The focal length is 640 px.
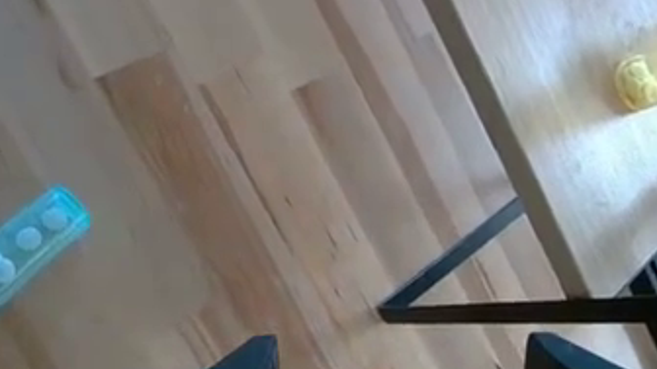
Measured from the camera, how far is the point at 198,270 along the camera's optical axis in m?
0.310

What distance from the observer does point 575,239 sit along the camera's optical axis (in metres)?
0.231

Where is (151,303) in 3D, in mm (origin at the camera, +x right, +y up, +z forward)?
(-82, -56, 295)

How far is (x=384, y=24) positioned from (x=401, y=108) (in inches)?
2.05

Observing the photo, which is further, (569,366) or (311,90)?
(311,90)

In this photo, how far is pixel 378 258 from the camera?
1.193 ft

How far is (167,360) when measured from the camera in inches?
11.56

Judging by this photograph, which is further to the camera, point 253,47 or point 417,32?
point 417,32

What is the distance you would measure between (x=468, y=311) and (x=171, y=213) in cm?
14.9

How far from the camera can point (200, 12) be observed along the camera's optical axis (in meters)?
0.335

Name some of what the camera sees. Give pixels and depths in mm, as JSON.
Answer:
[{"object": "blue bottle", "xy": [10, 260], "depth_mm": 265}]

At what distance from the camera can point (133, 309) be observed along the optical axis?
0.291 meters

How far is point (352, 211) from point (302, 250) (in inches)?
1.58

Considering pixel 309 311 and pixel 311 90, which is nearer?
pixel 309 311

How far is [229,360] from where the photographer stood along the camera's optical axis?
9.3 cm

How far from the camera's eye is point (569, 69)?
9.65 inches

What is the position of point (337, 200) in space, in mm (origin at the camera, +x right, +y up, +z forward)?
(5, -9, 357)

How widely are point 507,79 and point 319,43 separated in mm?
163
